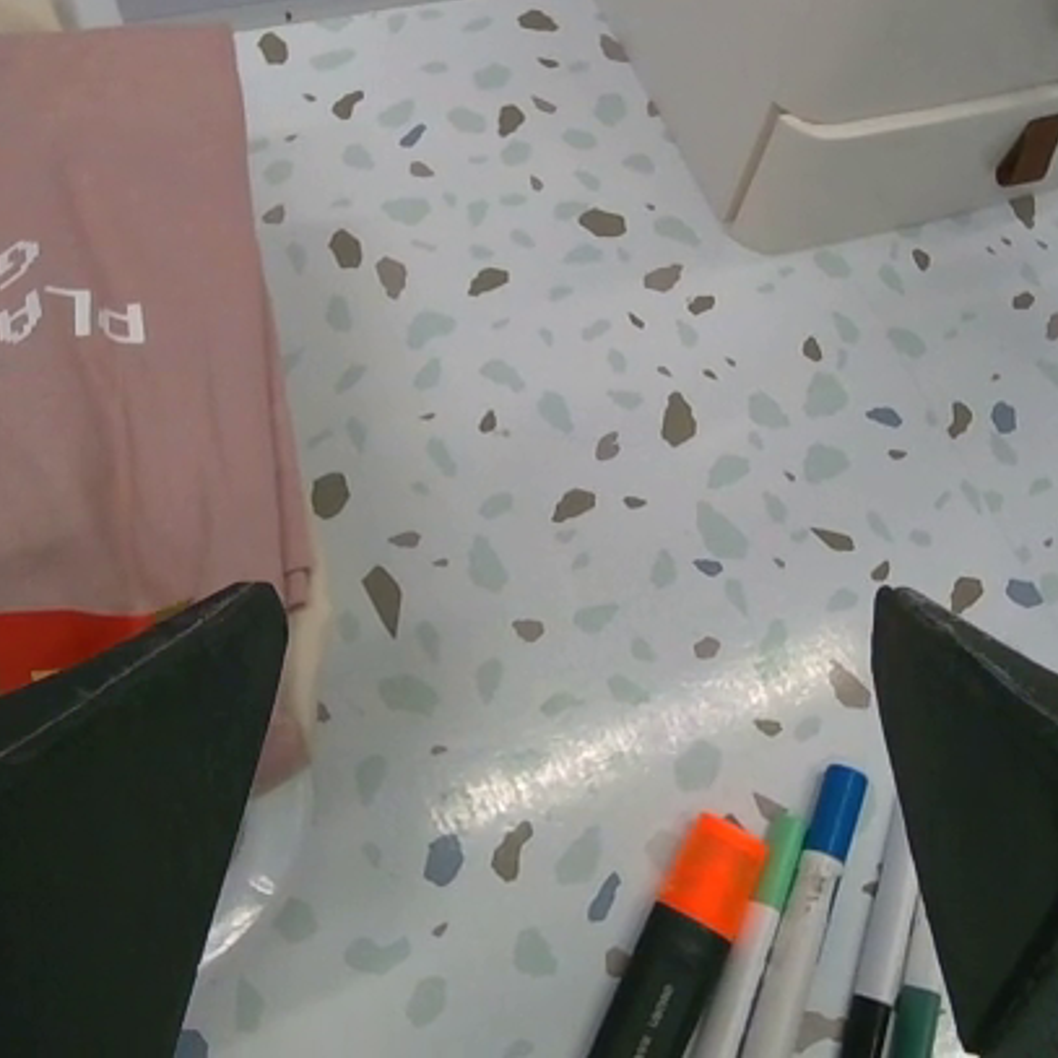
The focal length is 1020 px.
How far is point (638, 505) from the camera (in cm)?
39.6
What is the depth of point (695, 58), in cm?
44.4
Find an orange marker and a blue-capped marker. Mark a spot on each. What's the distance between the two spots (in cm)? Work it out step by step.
Orange marker: at (679, 955), depth ≈ 31.1 cm
Blue-capped marker: at (778, 1012), depth ≈ 31.5 cm
Gap in the image plane ≈ 3.7 cm
Depth gap = 31.5 - 31.1 = 0.4 cm
Straight-line distance = √(gap in the image plane² + depth gap²) = √(3.7² + 0.4²) = 3.7 cm
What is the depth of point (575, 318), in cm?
43.0
